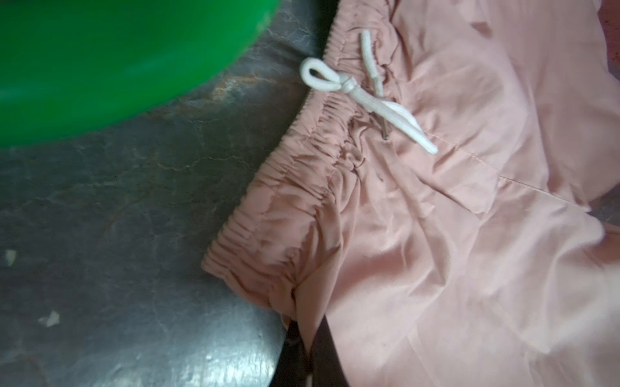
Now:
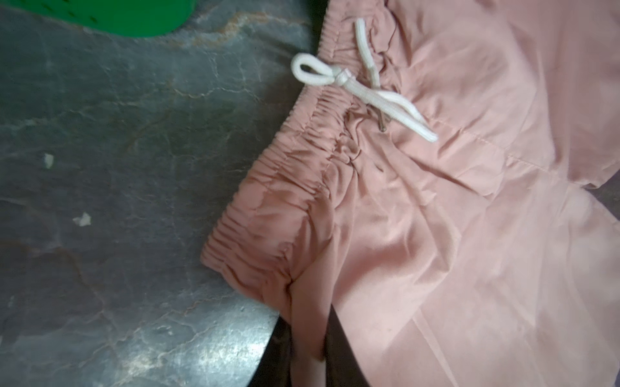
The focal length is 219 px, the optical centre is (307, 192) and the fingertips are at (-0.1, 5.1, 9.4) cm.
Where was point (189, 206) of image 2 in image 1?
[172, 288]
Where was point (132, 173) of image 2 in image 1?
[108, 259]
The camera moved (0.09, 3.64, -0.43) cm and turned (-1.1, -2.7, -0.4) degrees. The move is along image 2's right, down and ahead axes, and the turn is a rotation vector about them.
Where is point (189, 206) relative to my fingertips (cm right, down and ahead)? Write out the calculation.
Match in image 1: (172, 288)
Lens distortion: small
Corrected for the turn = (172, 288) rotated by (1.1, 2.7, 0.4) degrees = (186, 280)
Shift in y = 280 - 206 = 74 px
Pixels from centre = 280 - 192 = 88 px
Depth = (focal length × move down - pixels from centre × move ahead) / shift = (219 × 3.64 - 88 × (-0.43)) / 74 = (797.16 - (-37.84)) / 74 = 835 / 74 = 11.3 cm
Right of the camera = (x - centre x) × depth / focal length = (189 - 307) × 11.3 / 219 = -6.1 cm
Down from the camera = (y - centre y) × depth / focal length = (206 - 192) × 11.3 / 219 = 0.7 cm
From the fingertips = (right, down, depth) - fingertips = (-6.1, 0.7, 11.3) - (-0.1, 5.1, 9.4) = (-6.0, -4.4, 1.9) cm
If I closed now, would that point be between the fingertips? no
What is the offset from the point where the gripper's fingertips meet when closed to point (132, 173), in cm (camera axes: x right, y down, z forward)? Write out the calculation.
Match in image 1: (108, 259)
Lens distortion: small
Corrected for the turn = (108, 259) rotated by (1.1, 2.7, 0.4) degrees = (127, 251)
Shift in y = 251 - 173 = 78 px
Pixels from centre = 251 - 192 = 59 px
Depth = (focal length × move down - pixels from centre × move ahead) / shift = (219 × 3.64 - 59 × (-0.43)) / 78 = (797.16 - (-25.37)) / 78 = 822.53 / 78 = 10.5 cm
Right of the camera = (x - centre x) × depth / focal length = (132 - 307) × 10.5 / 219 = -8.4 cm
Down from the camera = (y - centre y) × depth / focal length = (173 - 192) × 10.5 / 219 = -0.9 cm
From the fingertips = (right, down, depth) - fingertips = (-8.4, -0.9, 10.5) - (-0.1, 5.1, 9.4) = (-8.3, -6.0, 1.1) cm
If I closed now, would that point be between the fingertips? no
